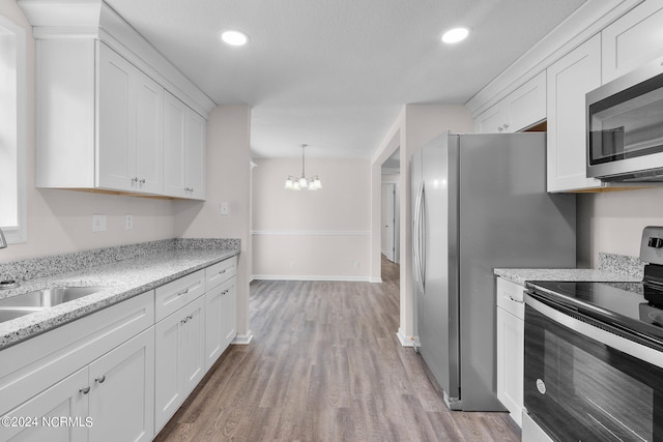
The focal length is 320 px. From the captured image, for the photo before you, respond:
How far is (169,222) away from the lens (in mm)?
3070

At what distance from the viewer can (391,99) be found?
9.86 feet

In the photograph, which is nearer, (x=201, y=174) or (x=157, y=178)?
(x=157, y=178)

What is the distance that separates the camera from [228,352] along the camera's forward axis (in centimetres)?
289

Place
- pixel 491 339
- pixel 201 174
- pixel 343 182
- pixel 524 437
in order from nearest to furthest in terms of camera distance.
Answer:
1. pixel 524 437
2. pixel 491 339
3. pixel 201 174
4. pixel 343 182

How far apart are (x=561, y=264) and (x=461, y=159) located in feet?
2.98

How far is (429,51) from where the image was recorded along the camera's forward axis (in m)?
2.13

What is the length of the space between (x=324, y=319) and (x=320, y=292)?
135cm

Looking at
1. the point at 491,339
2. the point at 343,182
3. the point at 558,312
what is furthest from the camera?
the point at 343,182

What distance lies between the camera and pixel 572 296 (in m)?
1.27

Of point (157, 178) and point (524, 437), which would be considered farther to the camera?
point (157, 178)

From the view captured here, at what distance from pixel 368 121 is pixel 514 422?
3.08 metres

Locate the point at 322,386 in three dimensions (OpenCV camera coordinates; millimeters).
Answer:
(-65, 1218, 2318)

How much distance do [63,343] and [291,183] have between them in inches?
166

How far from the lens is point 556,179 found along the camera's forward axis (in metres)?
1.90

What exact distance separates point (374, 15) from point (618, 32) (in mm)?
1195

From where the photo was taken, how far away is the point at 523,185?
202 cm

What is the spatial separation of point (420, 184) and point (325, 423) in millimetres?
1848

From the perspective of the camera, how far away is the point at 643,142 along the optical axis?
1.27 meters

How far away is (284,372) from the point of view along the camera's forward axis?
2523mm

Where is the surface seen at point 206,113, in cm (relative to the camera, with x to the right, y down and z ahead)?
(-123, -106, 311)

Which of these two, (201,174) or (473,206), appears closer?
(473,206)

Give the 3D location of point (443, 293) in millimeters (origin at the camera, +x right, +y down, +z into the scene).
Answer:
(752, 485, 2109)
